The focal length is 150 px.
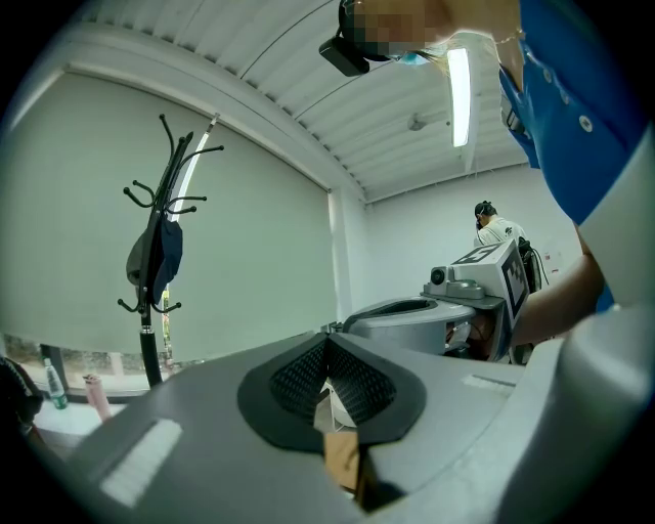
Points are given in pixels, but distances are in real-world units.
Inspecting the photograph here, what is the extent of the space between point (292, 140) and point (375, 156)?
49.94 inches

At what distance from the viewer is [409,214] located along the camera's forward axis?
251.8 cm

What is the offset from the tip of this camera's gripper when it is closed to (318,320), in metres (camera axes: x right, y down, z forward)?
(-0.099, 0.630, 1.546)

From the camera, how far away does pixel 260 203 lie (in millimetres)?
1282

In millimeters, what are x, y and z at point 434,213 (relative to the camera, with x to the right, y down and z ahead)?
(1850, -803, 2289)

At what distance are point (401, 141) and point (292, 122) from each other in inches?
57.68

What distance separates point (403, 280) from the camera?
94.99 inches

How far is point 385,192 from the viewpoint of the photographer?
2.726 metres

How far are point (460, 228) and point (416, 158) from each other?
52.65 inches

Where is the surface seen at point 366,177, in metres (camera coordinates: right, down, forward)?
(0.707, -1.462, 2.503)

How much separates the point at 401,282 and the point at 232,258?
242.1cm

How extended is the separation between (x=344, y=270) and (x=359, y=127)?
1847mm

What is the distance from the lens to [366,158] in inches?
80.94

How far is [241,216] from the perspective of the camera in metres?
1.114

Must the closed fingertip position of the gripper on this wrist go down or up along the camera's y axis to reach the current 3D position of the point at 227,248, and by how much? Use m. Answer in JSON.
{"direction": "up", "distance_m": 0.138}

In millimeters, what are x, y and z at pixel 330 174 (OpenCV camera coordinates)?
(44, -1221, 2038)

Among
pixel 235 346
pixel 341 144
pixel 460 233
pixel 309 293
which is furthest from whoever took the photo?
pixel 460 233

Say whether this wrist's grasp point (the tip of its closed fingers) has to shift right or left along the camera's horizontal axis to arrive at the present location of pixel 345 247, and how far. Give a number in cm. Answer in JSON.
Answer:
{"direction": "right", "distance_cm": 24.1}

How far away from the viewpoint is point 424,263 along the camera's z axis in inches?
89.85

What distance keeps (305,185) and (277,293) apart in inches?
54.26

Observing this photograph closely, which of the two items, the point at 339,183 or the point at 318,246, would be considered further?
the point at 339,183

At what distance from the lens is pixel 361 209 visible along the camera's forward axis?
2.813 m

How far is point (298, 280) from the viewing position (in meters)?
1.517

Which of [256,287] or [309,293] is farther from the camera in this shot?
[309,293]

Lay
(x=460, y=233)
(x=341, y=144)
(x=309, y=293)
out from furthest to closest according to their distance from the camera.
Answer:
(x=460, y=233) → (x=341, y=144) → (x=309, y=293)

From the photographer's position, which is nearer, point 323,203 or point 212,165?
point 212,165

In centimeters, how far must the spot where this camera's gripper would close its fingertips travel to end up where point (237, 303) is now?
112.7
